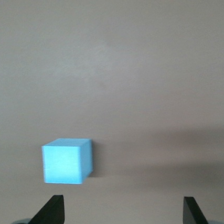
How far the fingers are from the blue block at (67,161)?
[A] 10 cm
[B] 18 cm
-> [B]
